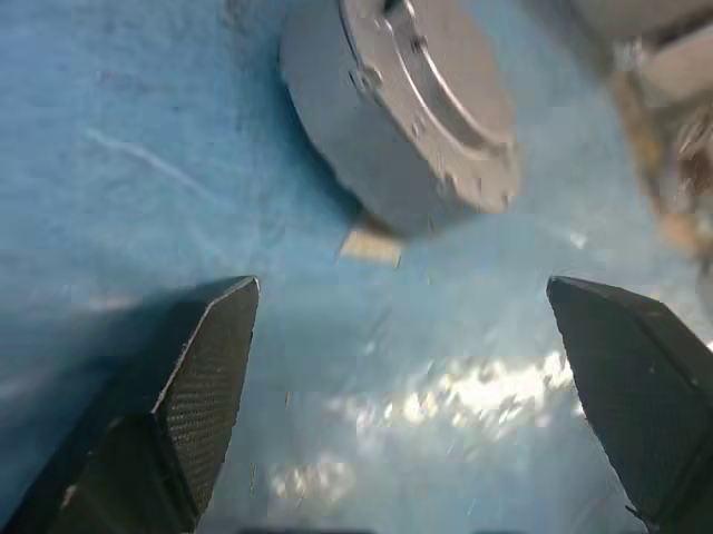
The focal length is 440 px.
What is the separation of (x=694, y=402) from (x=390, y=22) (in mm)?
110

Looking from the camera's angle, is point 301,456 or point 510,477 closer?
point 301,456

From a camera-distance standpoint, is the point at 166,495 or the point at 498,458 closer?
the point at 166,495

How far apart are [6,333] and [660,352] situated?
104mm

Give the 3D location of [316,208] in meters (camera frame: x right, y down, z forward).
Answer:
(-0.012, -0.017, 0.130)

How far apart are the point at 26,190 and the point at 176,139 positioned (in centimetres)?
3.5

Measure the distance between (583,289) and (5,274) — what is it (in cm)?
10.9

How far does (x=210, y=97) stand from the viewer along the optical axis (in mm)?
116

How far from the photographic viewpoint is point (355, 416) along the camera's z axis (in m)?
0.117

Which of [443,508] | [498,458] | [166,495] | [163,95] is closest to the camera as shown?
[166,495]

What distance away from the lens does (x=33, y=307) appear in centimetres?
7.4

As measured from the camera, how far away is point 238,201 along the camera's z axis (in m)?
0.112

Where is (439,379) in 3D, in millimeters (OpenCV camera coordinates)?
(28, 38, 147)

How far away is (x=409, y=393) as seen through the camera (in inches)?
5.27

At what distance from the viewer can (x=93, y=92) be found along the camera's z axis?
94 mm

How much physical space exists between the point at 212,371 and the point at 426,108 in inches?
3.41

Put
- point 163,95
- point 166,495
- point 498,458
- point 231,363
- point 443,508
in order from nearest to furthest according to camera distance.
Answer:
point 166,495
point 231,363
point 163,95
point 443,508
point 498,458

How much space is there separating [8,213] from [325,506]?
0.089 m

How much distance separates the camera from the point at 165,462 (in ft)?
0.203

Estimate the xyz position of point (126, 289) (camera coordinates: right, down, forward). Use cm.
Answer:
(-4.5, 0.5, 8.6)

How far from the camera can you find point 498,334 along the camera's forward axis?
0.599 feet

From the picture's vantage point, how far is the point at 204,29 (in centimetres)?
12.2

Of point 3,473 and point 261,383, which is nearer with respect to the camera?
point 3,473
